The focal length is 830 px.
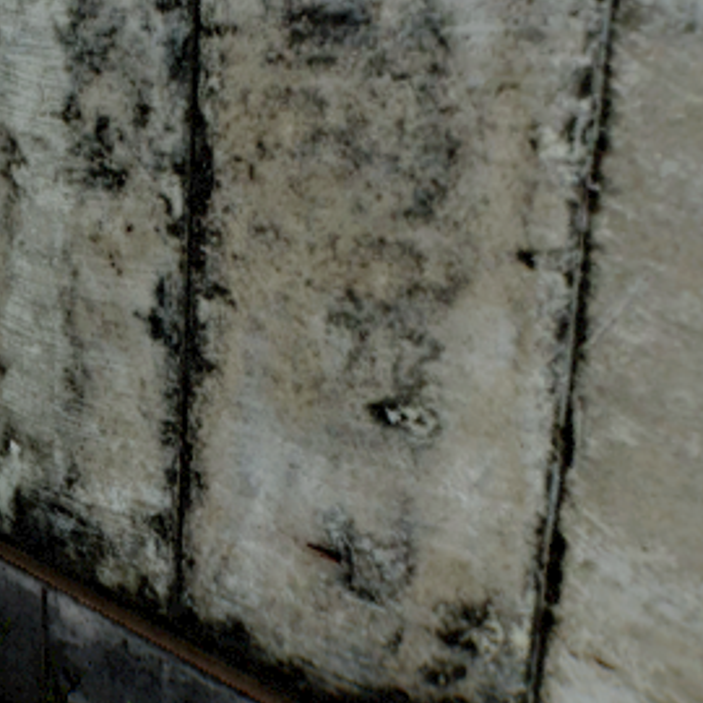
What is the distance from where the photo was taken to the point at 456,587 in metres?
2.48

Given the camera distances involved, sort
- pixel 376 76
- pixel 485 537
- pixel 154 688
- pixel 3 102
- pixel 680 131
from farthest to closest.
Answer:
pixel 154 688 → pixel 3 102 → pixel 485 537 → pixel 376 76 → pixel 680 131

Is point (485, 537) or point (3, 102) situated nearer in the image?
point (485, 537)

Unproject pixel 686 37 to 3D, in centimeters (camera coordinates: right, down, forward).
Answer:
(74, -70, 179)

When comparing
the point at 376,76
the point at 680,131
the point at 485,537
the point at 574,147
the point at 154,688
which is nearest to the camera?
the point at 680,131

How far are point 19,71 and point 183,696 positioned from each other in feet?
7.44

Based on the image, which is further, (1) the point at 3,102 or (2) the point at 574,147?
(1) the point at 3,102

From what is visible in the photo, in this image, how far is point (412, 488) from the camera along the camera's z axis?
247 cm

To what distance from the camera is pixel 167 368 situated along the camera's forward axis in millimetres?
2829

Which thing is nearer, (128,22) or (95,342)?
(128,22)

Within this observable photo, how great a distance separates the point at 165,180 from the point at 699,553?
180cm

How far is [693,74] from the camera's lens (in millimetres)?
1807

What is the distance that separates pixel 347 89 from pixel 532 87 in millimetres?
520

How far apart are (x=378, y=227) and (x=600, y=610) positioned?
1.11 m

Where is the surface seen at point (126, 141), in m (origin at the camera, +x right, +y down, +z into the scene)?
(-0.75, -0.70, 2.67)

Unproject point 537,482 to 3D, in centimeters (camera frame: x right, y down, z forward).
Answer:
(47, 32, 227)

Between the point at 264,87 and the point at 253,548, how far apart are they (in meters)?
1.47

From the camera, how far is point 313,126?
2.31 meters

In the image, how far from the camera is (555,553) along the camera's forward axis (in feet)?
7.57

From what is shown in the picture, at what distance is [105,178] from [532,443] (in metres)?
1.62

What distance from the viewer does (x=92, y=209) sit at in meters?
2.82

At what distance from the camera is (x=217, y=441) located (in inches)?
110

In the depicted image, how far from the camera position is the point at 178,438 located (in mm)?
2886
